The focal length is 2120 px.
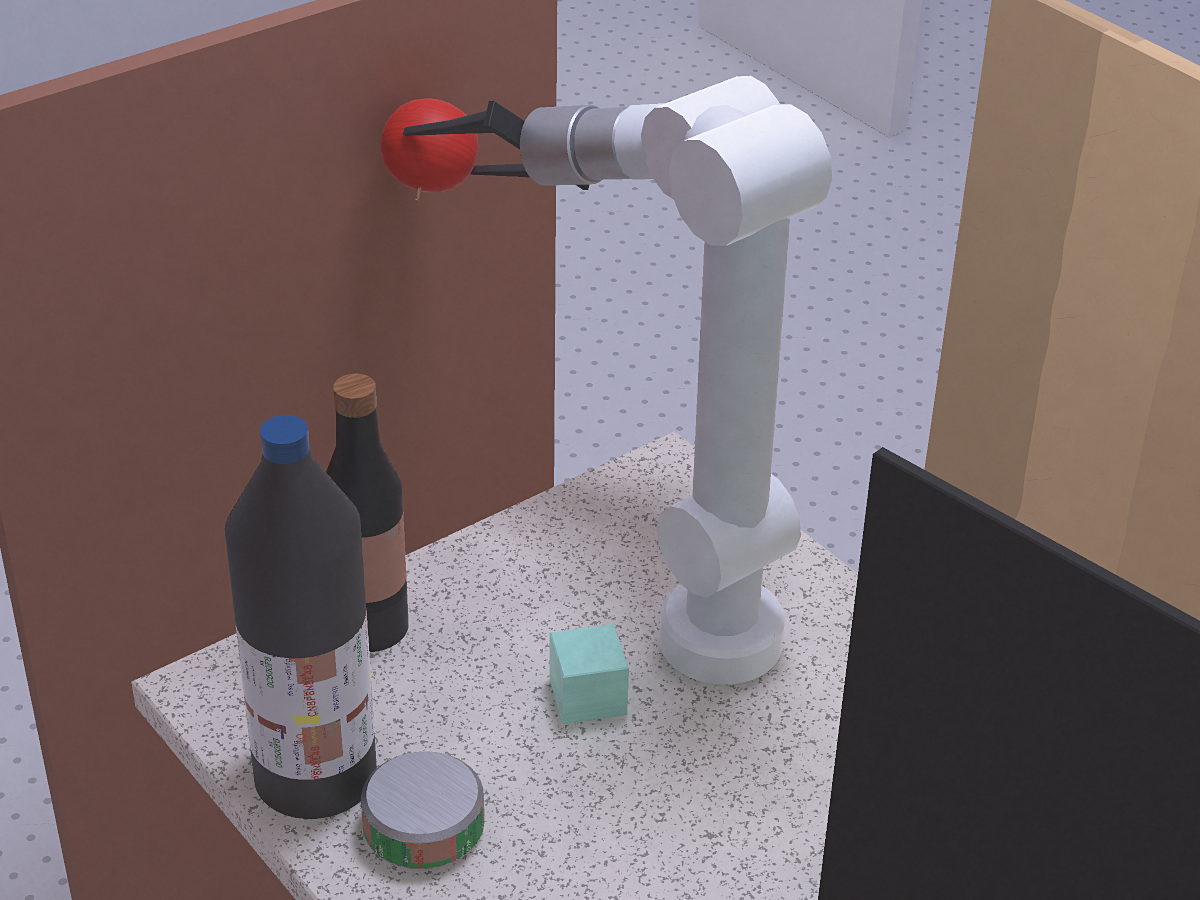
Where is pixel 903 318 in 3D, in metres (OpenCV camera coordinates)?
(0.476, -0.206, 3.327)

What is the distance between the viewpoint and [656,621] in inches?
65.37

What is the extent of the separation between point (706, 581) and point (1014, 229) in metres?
0.57

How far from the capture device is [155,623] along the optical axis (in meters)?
1.85

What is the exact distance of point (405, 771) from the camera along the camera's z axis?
1.48 metres

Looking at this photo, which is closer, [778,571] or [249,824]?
[249,824]

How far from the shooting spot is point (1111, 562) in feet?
6.52

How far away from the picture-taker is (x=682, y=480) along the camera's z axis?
5.908 ft

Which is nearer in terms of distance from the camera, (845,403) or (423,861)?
(423,861)

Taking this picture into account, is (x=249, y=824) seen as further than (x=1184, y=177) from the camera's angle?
No

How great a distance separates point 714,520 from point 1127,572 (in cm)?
60.9

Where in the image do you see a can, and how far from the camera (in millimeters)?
[422, 810], 1453 millimeters

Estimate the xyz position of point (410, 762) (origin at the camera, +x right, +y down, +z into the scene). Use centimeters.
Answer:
(-13.3, 21.9, 148.9)

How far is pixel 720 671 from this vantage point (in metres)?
1.59

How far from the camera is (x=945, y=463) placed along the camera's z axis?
2133mm

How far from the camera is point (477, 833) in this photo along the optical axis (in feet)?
4.81

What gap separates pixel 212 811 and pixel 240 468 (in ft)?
1.28

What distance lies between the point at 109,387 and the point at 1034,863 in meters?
0.89
